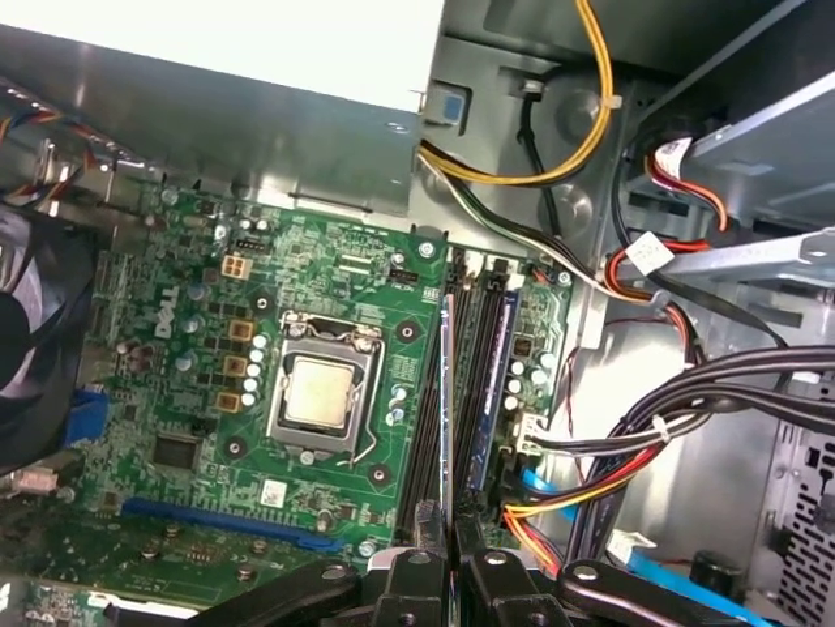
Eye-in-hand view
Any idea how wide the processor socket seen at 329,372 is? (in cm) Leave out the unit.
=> 4.9
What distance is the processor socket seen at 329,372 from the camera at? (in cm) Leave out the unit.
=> 25.9
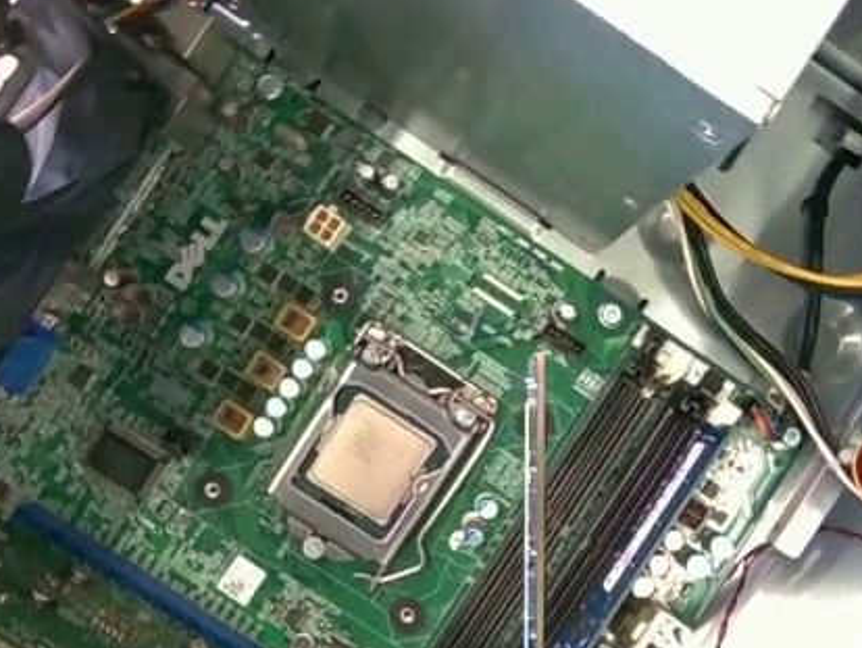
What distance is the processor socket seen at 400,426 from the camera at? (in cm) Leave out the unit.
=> 26.4
